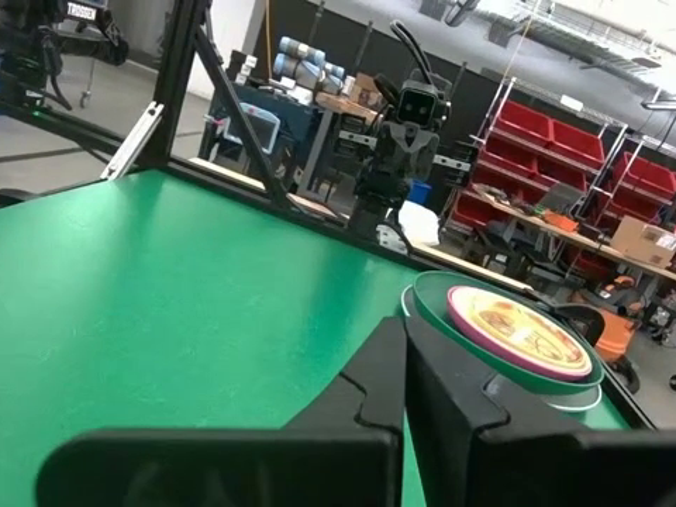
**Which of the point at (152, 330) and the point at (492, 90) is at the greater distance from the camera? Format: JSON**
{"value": "point at (492, 90)"}

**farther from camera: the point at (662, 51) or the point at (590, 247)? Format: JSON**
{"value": "point at (662, 51)"}

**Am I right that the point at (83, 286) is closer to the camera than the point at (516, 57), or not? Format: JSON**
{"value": true}

